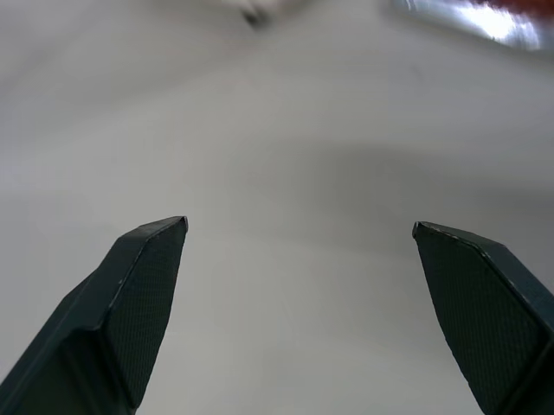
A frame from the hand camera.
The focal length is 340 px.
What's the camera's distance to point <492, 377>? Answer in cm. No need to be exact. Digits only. 7
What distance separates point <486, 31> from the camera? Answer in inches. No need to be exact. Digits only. 8
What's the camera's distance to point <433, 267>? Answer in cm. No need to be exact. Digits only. 9
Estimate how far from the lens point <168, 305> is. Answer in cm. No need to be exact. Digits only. 8
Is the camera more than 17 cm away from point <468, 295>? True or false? False.
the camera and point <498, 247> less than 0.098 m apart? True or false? True.
